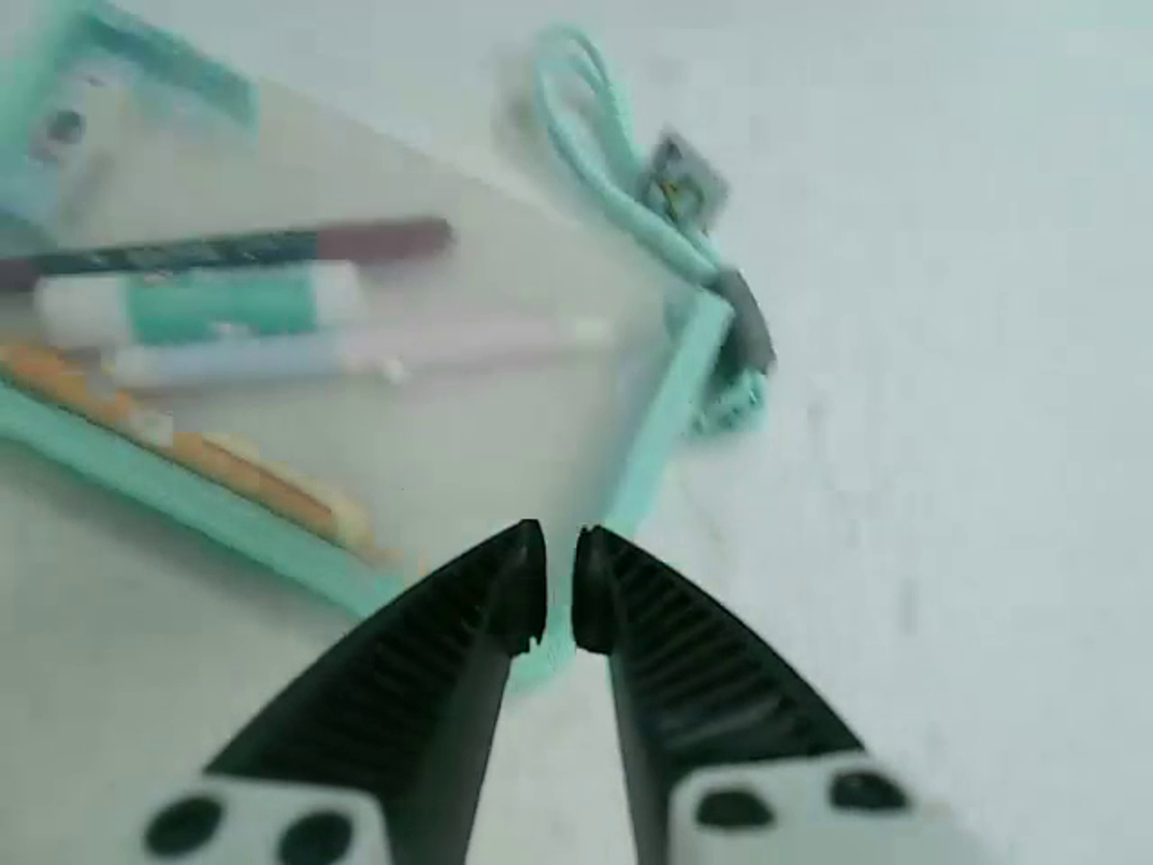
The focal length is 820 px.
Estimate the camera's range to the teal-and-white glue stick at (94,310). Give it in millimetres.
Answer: 226
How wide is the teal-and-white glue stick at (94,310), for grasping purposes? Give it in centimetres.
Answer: 2.1
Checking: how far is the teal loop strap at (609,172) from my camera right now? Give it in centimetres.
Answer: 28.5
